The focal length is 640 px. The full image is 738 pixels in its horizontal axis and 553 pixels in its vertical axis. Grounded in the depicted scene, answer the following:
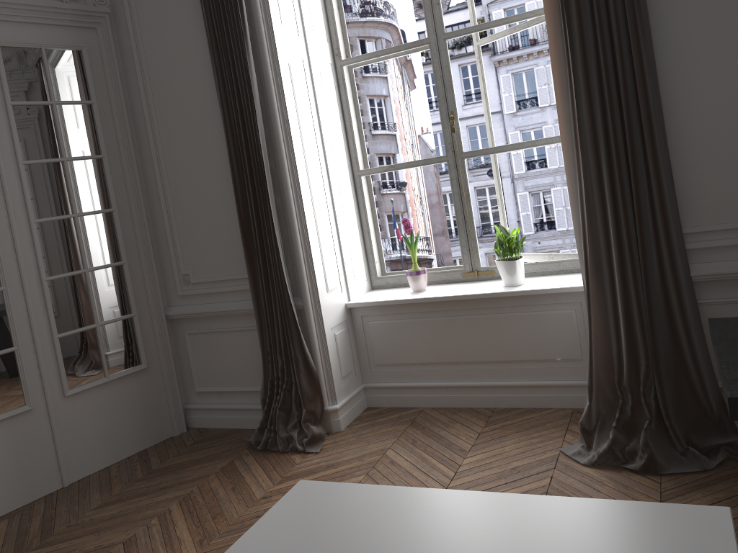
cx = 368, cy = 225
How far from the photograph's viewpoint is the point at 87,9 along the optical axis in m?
3.88

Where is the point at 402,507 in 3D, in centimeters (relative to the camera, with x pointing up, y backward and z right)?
(-58, -131, 7)

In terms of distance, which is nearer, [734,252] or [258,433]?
[734,252]

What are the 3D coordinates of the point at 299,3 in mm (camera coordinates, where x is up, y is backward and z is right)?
(1366, -3923, -428)

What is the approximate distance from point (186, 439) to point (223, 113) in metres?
2.06

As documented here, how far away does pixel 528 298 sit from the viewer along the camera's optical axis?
3570mm

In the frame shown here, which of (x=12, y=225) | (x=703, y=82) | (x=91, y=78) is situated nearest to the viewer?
(x=703, y=82)

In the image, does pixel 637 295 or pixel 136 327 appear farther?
pixel 136 327

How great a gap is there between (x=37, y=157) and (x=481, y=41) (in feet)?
9.32

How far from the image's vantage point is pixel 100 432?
377cm

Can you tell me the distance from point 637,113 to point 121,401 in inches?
130

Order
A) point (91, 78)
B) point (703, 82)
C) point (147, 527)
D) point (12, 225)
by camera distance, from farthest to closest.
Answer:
point (91, 78), point (12, 225), point (147, 527), point (703, 82)

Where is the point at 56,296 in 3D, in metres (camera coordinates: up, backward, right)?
(-0.41, -3.65, -1.79)

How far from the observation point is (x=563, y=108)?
2.92 metres

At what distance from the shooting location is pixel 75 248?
375 centimetres

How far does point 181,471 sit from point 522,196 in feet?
14.5

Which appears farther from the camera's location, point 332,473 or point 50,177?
point 50,177

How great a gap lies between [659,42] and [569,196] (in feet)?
2.56

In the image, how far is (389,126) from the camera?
700cm

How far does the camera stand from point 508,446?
3196 millimetres

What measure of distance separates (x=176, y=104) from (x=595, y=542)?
140 inches

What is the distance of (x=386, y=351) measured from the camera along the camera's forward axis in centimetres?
398

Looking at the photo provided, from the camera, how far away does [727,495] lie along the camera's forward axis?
8.09ft
